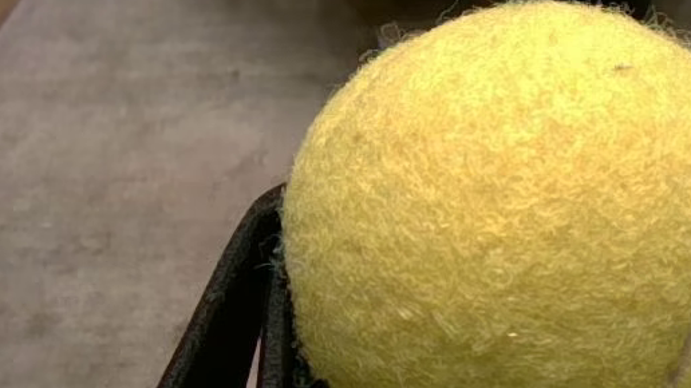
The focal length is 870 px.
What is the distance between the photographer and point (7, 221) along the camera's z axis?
1.080 m

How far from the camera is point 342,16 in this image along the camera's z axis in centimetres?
134.8

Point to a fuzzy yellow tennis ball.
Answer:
(543, 276)

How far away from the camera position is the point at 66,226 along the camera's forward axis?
1062mm

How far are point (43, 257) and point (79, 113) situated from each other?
26.9cm

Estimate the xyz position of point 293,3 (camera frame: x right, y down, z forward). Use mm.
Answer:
(-80, -297, 1393)

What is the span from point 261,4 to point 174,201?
0.444 meters

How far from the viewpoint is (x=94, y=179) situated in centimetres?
112.1

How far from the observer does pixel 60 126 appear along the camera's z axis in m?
1.209

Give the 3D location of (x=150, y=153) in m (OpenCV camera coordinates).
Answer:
(-0.246, -0.052, 1.148)

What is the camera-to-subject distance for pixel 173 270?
993 mm

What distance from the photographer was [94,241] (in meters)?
1.038

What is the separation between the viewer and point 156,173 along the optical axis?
1119mm
